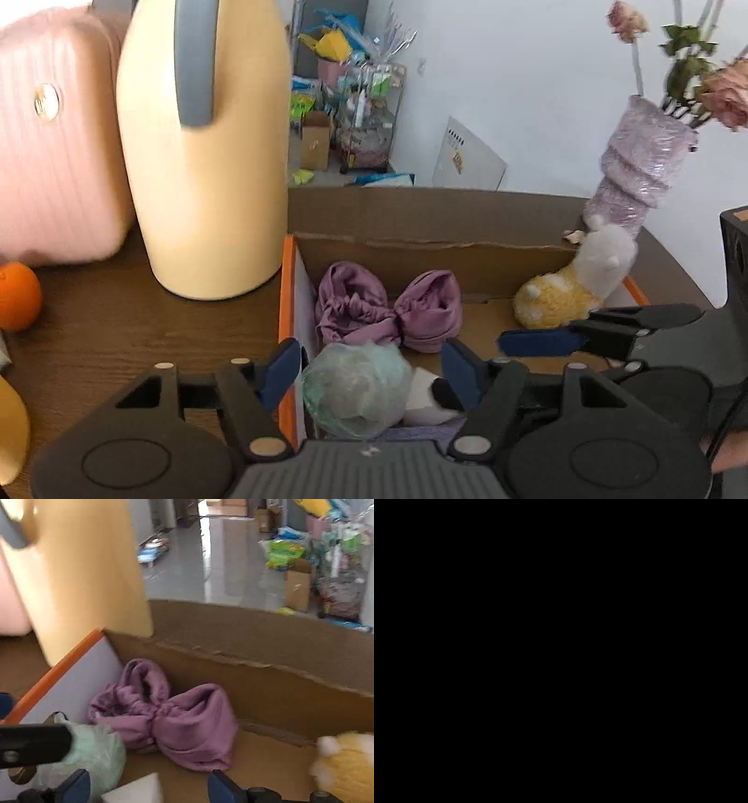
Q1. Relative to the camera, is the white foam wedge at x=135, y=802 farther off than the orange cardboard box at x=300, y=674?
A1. no

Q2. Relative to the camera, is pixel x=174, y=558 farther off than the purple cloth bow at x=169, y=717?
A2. yes

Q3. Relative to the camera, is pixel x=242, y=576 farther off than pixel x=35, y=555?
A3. yes

